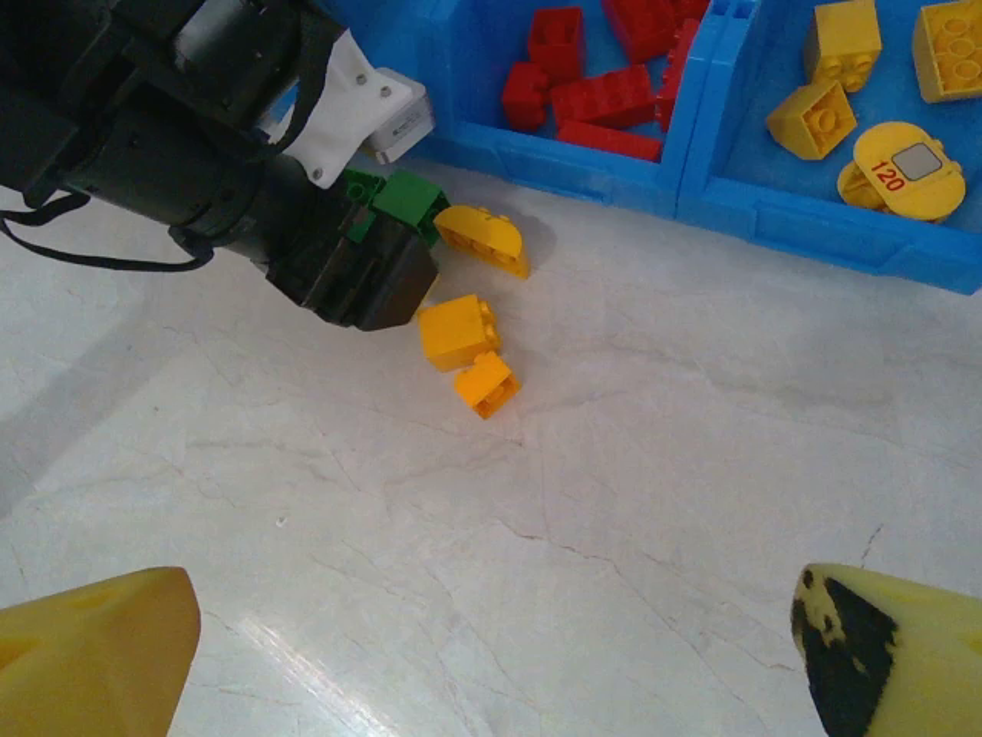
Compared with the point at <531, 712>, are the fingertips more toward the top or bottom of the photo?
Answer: top
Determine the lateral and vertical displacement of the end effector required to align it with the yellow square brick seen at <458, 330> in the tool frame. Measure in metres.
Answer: left by 0.018 metres, down by 0.065 metres
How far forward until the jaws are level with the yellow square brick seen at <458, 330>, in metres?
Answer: 0.264 metres
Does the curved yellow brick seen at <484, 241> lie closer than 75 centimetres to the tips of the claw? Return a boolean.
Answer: true
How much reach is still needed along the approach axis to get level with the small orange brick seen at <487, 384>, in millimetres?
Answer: 238 millimetres
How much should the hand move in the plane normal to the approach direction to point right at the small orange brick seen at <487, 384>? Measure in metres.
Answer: left by 0.001 metres, down by 0.087 metres
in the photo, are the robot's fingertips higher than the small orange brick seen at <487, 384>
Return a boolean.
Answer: false
